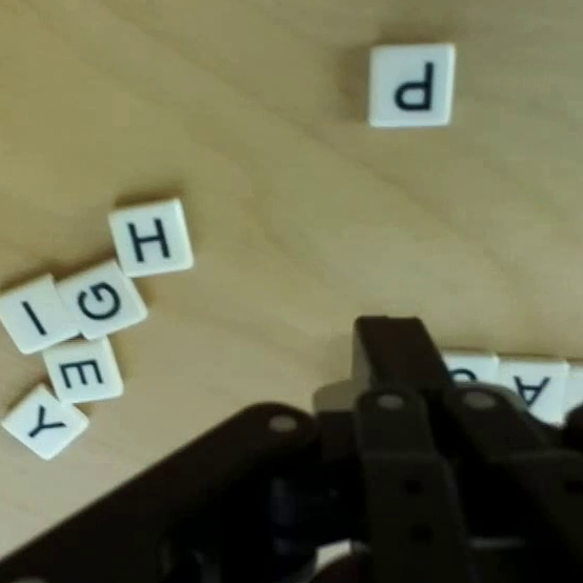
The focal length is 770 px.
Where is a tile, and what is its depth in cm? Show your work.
Location: (408, 67)
Edge pixels: (369, 85), (453, 85)
Apparent size = 453 - 369 = 84 px
Actual size ≈ 1.9 cm
Depth = focal length * actual size / apparent size = 770 * 1.9 / 84 = 17.4 cm
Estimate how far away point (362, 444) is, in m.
0.113
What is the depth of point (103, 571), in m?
0.089
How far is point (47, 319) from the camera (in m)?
0.208
